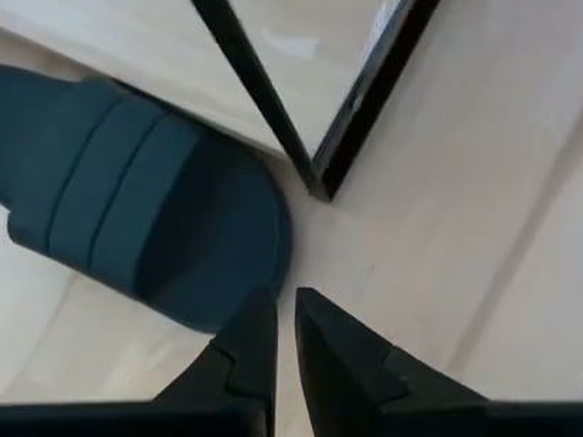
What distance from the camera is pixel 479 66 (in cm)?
23.0

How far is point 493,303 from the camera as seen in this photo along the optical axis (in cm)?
20.4

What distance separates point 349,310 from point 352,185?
61mm

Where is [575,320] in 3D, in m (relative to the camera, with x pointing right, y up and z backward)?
(0.114, -0.041, -0.196)

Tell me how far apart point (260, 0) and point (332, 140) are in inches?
3.18

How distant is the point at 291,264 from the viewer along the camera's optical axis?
0.226 metres

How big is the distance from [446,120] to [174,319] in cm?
16.0

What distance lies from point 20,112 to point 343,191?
191 millimetres

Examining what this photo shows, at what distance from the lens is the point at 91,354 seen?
0.774ft

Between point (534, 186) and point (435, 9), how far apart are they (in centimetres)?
10.3

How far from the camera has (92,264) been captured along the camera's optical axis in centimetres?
19.3

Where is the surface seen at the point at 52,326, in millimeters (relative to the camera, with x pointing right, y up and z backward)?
(-135, -61, -245)

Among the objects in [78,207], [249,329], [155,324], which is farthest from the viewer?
[155,324]

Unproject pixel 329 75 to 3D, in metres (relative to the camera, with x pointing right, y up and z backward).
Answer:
(0.016, 0.061, -0.198)

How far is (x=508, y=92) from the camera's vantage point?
22.4 centimetres

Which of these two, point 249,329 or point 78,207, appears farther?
point 78,207

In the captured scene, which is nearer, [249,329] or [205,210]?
[249,329]

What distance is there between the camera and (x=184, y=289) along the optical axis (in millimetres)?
205

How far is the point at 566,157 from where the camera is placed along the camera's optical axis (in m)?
0.212

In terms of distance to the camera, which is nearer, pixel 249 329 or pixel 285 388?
pixel 249 329

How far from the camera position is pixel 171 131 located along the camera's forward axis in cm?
20.2

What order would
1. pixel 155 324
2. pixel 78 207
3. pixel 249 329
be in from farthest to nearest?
1. pixel 155 324
2. pixel 78 207
3. pixel 249 329

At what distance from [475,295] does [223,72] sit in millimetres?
149
